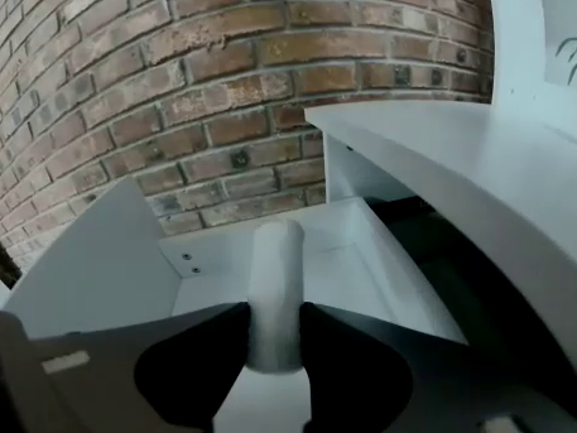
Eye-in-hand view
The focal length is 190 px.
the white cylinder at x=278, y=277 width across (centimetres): 3.0
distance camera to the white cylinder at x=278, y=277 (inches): 3.9
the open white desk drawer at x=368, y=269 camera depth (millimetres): 234
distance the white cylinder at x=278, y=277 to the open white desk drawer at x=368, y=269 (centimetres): 18.5
